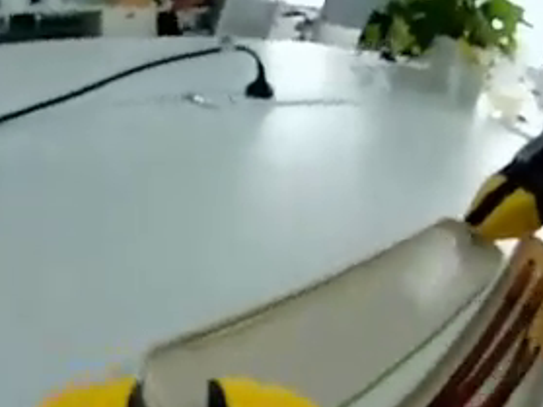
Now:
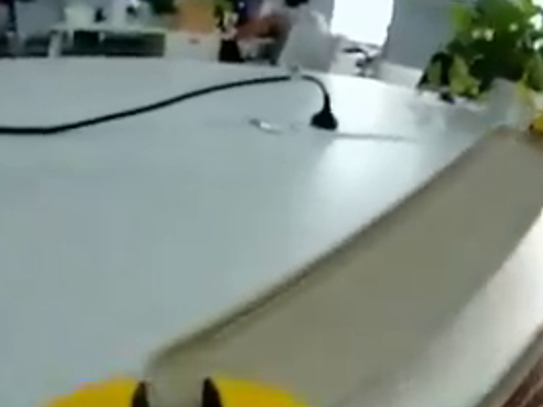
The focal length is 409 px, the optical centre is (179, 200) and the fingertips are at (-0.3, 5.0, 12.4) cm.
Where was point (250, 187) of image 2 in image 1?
[186, 165]
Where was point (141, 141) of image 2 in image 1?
[79, 127]
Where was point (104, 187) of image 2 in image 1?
[41, 178]
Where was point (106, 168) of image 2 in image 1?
[42, 158]
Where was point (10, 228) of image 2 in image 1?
out of view
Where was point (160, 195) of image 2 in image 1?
[96, 181]
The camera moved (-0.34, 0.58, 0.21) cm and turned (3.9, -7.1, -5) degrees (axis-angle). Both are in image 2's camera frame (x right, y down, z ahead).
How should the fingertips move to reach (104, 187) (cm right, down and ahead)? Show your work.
Match in image 1: (41, 178)
Lens distortion: too large to triangulate
Estimated depth ≈ 27.2 cm
Right of the camera = (x - centre x) · depth / focal length = (104 - 179) · 27.2 / 409 = -5.0 cm
Down from the camera = (y - centre y) · depth / focal length = (187 - 200) · 27.2 / 409 = -0.9 cm
From the fingertips = (right, down, depth) - fingertips = (-5.0, -0.9, 27.2) - (-0.3, 5.0, 12.4) = (-4.7, -5.9, 14.8) cm
Between the fingers? no
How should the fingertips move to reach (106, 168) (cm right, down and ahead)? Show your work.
Match in image 1: (42, 158)
Lens distortion: too large to triangulate
Estimated depth ≈ 30.2 cm
Right of the camera = (x - centre x) · depth / focal length = (106 - 179) · 30.2 / 409 = -5.4 cm
Down from the camera = (y - centre y) · depth / focal length = (168 - 200) · 30.2 / 409 = -2.4 cm
From the fingertips = (right, down, depth) - fingertips = (-5.4, -2.4, 30.2) - (-0.3, 5.0, 12.4) = (-5.1, -7.4, 17.8) cm
Between the fingers? no
